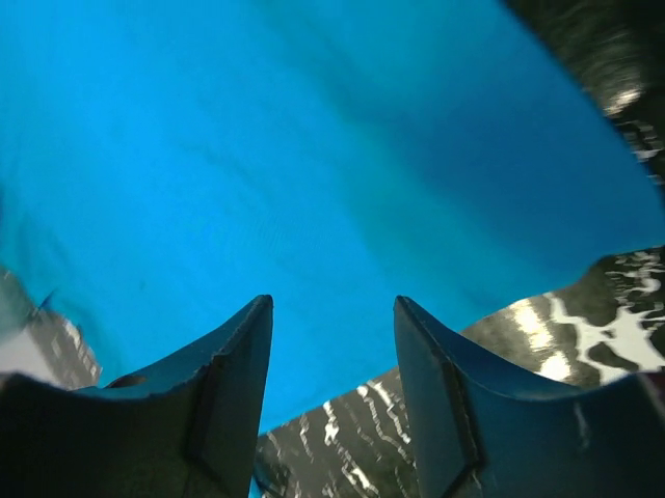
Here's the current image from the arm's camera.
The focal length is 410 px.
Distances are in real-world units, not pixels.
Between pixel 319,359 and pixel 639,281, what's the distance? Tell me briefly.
approx 17.9 cm
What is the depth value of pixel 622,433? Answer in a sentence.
I'd say 3.6 cm.
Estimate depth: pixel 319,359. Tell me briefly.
Somewhere near 26.3 cm.
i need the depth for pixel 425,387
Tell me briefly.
Roughly 9.9 cm.
